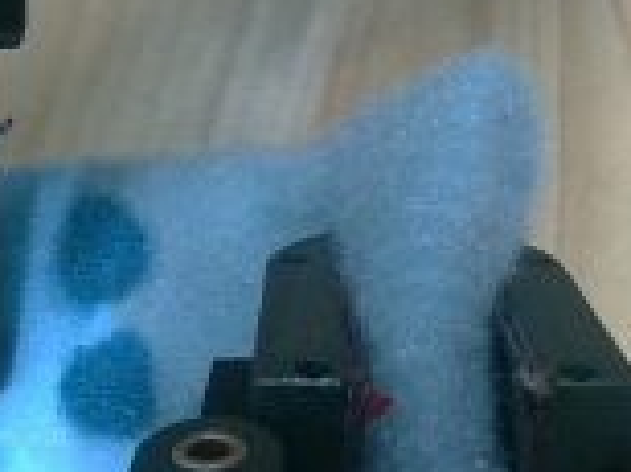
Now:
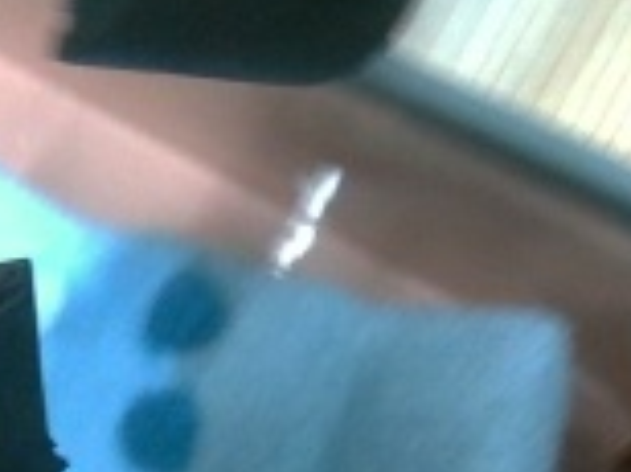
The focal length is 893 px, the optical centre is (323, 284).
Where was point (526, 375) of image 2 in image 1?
moved
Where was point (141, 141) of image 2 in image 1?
out of view
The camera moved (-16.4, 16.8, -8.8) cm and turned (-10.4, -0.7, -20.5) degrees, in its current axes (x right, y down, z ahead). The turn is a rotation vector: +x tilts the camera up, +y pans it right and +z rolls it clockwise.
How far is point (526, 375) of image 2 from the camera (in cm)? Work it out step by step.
Same point in image 1: it moved, so can't triangulate
Depth by eye ≈ 12.2 cm
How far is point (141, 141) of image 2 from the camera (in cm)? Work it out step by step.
Same point in image 1: out of view, so can't triangulate
Depth by eye ≈ 23.2 cm
